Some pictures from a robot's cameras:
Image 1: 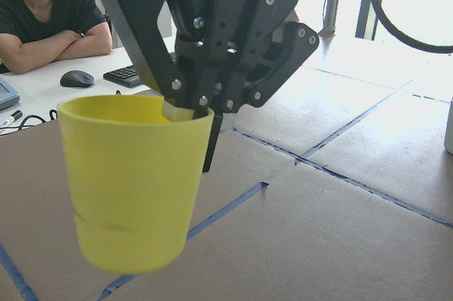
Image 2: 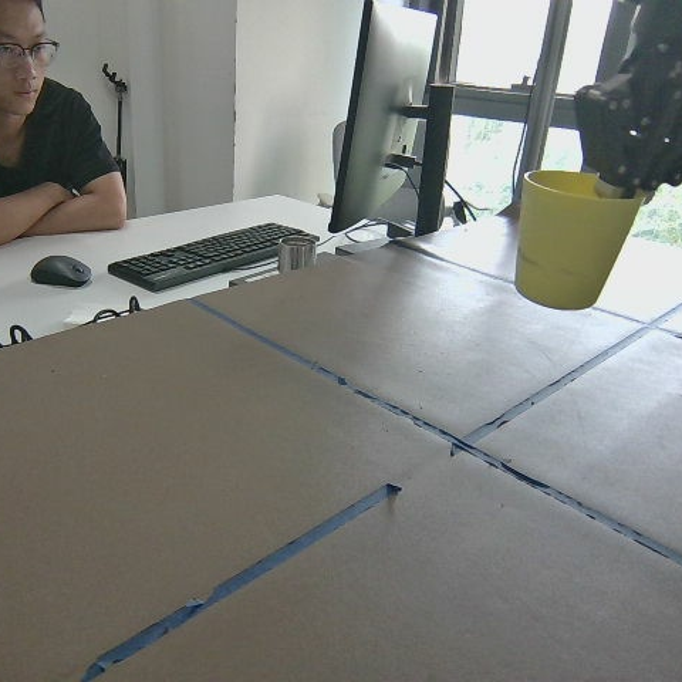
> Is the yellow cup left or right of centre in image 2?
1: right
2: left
1
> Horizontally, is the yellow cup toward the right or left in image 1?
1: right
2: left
2
